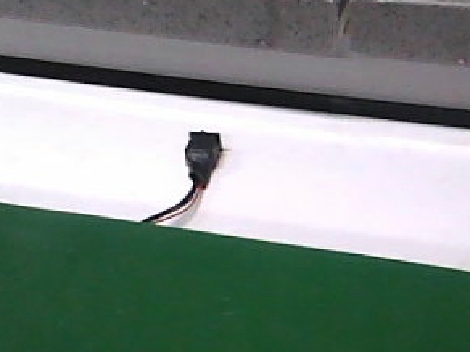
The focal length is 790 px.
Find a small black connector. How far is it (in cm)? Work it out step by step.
Location: (203, 148)
Endpoints: (203, 132), (203, 187)
Size in the image = 187 − 132 = 55 px
Actual size ≈ 3.6 cm
Distance from the camera = focal length × actual size ÷ size in the image = 790 × 3.6 ÷ 55 = 51.7 cm
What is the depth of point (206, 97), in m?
0.56
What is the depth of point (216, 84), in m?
0.56
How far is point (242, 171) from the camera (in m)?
0.51
